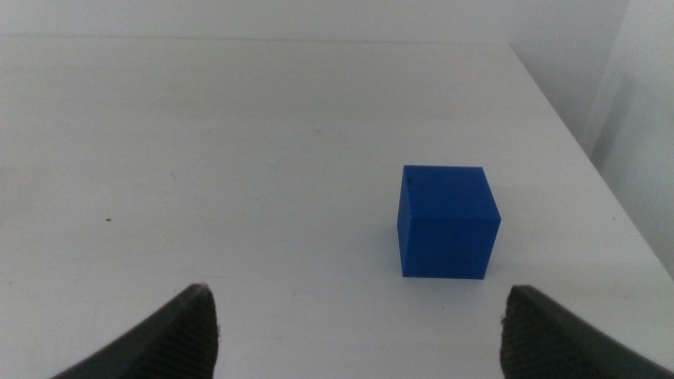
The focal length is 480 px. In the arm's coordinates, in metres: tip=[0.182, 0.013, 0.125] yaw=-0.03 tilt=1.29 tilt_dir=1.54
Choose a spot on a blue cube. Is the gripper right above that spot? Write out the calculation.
Blue cube: at (448, 212)
Where the gripper would land: below the image
Gap right in the image ≈ 0.058 m
Gap up in the image ≈ 0.137 m
Image right, in the arm's axes = (cos(yaw), sin(yaw)) = (cos(-0.03), sin(-0.03)) = (1.000, -0.030)
Image up, in the arm's axes = (-sin(yaw), cos(yaw)) = (0.030, 1.000)
Move = gap right × image right + gap up × image up = 0.058 × (1.000, -0.030) + 0.137 × (0.030, 1.000) = (0.062, 0.135) m
Goal = tip + move = (0.182, 0.013) + (0.062, 0.135) = (0.244, 0.148) m
Length of the move = √(0.062² + 0.135²) = 0.149 m
Lined up (within 0.02 m)? 0.149 ≥ 0.02, so no
